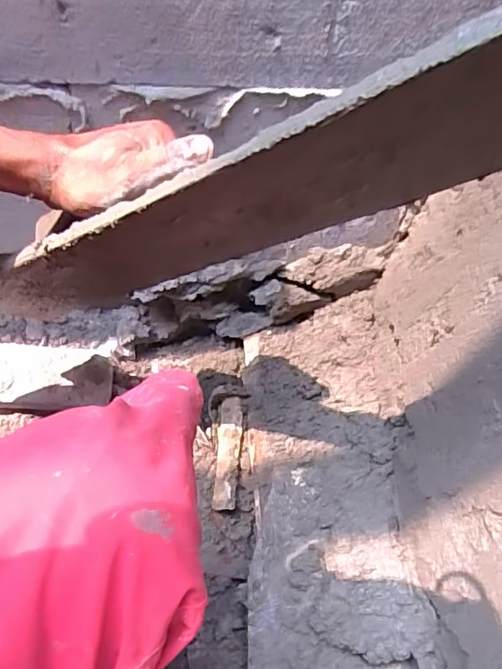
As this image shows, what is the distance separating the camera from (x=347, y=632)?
0.503 m

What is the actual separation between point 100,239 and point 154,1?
21.4 centimetres

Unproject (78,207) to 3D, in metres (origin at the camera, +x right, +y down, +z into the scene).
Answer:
(-0.119, -0.075, 0.358)

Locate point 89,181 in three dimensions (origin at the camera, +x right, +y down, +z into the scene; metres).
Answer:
(-0.109, -0.089, 0.353)

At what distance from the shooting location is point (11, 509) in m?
0.210

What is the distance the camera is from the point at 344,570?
0.526 meters

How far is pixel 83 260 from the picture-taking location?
14.98 inches

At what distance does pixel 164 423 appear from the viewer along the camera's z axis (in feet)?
0.874

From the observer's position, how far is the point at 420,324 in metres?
0.604

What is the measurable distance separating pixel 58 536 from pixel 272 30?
1.386 feet

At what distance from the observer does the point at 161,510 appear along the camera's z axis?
0.231 meters

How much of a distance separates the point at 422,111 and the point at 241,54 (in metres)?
0.296

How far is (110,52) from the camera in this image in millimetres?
474

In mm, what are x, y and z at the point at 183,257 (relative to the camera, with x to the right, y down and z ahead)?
(-54, -46, 393)

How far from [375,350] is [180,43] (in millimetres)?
405

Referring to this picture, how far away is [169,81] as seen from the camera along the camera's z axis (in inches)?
19.55
